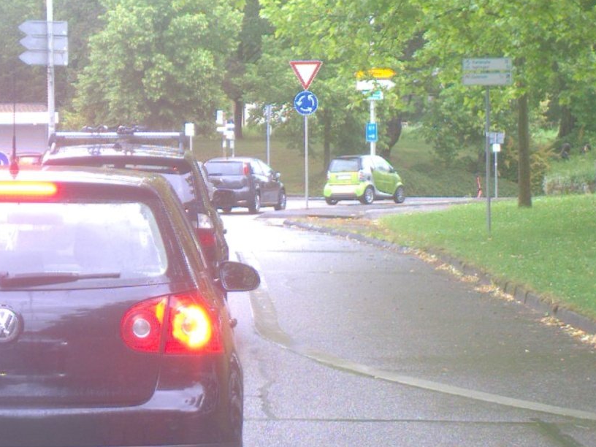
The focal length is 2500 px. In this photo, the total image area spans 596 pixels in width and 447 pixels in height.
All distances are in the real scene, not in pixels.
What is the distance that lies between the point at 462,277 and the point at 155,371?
24.3 meters

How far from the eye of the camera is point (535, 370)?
1879 centimetres

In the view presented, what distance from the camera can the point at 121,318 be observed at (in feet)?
28.0

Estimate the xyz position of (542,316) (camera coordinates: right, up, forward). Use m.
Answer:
(2.44, -0.93, 25.31)

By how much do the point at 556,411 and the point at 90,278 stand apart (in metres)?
7.56

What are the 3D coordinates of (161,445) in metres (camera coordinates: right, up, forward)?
(-0.47, -0.75, 8.56)

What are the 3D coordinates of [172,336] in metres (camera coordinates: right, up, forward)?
(-0.43, -0.38, 8.57)

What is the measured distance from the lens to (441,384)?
56.3ft

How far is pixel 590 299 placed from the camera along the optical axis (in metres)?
24.9

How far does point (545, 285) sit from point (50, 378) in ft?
65.6

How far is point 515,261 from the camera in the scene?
33.3 meters

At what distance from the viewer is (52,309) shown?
8.60 metres

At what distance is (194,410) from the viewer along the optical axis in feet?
28.5

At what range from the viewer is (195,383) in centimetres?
869

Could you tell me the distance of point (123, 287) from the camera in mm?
8600

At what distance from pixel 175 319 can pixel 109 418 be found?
0.43 meters

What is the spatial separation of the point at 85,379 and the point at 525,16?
38277mm

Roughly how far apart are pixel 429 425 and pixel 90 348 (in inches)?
243
